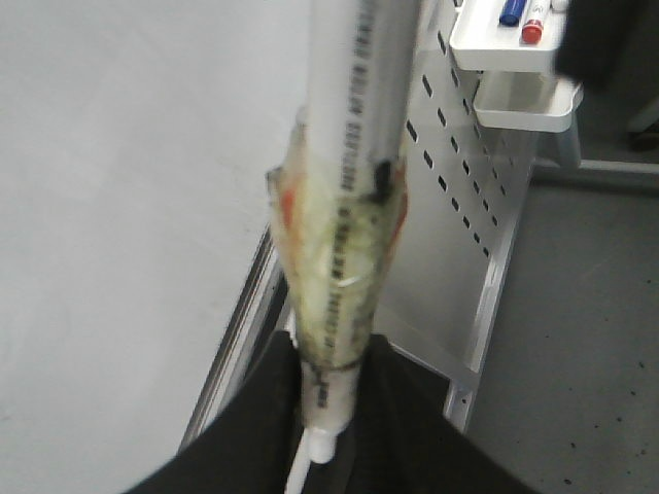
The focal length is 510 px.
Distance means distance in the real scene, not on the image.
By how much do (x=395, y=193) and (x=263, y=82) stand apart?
16.8 centimetres

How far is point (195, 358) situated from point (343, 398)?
0.116m

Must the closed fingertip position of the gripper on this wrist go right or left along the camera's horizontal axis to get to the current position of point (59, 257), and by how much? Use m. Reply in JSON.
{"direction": "left", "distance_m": 0.081}

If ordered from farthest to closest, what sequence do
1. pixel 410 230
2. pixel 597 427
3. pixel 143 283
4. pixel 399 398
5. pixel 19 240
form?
pixel 597 427, pixel 410 230, pixel 143 283, pixel 19 240, pixel 399 398

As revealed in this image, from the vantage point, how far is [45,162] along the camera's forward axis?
0.486 ft

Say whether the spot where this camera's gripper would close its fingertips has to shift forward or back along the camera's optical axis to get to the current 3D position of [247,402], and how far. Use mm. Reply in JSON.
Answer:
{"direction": "back", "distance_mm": 34}

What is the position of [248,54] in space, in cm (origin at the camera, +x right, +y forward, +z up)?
(-3.4, 21.2, 7.2)

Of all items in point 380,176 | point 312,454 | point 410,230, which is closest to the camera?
point 380,176

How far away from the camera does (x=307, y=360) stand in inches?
3.61

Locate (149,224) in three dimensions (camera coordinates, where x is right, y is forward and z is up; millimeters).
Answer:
(-64, 181, 1)

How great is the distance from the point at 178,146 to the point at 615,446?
868mm

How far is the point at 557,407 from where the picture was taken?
33.32 inches

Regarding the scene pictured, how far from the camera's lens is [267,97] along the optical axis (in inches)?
8.82

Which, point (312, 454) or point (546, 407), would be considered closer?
point (312, 454)

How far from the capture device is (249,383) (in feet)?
0.291

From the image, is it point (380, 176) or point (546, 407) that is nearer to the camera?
point (380, 176)

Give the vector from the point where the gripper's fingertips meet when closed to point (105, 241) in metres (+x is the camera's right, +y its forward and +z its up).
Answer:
(-0.073, 0.050, 0.028)

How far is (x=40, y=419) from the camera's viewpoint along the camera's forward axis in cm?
15.0

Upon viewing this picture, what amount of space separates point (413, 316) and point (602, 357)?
1.957 ft

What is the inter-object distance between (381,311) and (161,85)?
20.4cm

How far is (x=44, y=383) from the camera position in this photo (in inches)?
5.88

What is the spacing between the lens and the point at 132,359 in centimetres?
17.4

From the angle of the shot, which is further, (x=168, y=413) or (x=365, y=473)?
(x=168, y=413)

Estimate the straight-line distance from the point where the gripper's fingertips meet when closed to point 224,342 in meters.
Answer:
0.105

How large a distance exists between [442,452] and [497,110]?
447 millimetres

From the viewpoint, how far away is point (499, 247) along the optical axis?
2.034ft

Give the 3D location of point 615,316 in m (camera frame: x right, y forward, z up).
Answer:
(0.487, 0.875, -0.154)
